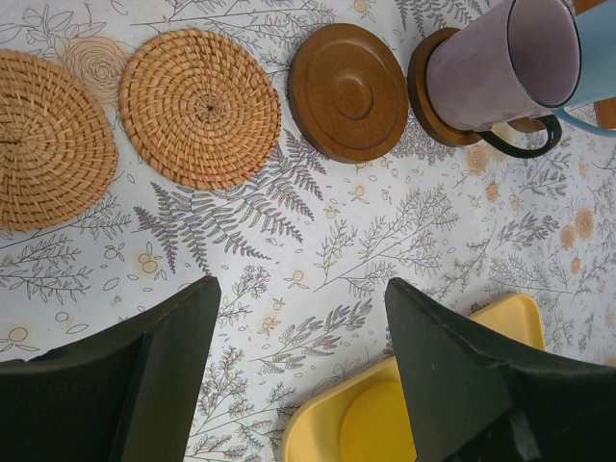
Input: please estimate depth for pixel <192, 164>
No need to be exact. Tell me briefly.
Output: Along the camera's viewing axis, pixel <192, 164> is 247 mm out.
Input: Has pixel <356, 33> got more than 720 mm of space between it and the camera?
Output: No.
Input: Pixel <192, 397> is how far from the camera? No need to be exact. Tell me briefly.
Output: In camera coordinates, pixel <192, 397> has a depth of 116 mm.
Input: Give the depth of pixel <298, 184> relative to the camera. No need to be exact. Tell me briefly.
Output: The range from the camera to pixel <298, 184> is 288 mm.
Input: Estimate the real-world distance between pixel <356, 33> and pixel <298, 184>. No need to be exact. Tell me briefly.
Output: A straight line from pixel <356, 33> to pixel <298, 184> would be 131 mm long.
